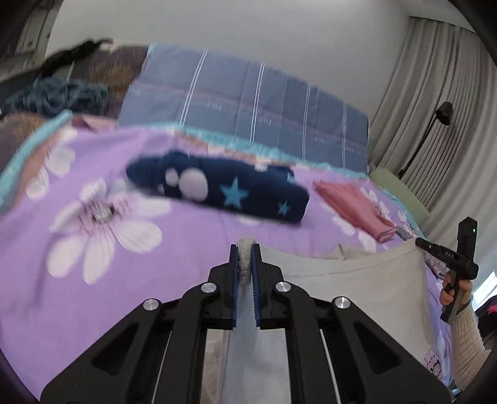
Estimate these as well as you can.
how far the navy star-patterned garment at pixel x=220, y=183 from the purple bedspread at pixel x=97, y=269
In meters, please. approximately 0.254 meters
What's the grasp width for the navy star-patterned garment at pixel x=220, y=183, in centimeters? approximately 9.5 centimeters
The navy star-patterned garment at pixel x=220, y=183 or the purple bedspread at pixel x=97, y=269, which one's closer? the purple bedspread
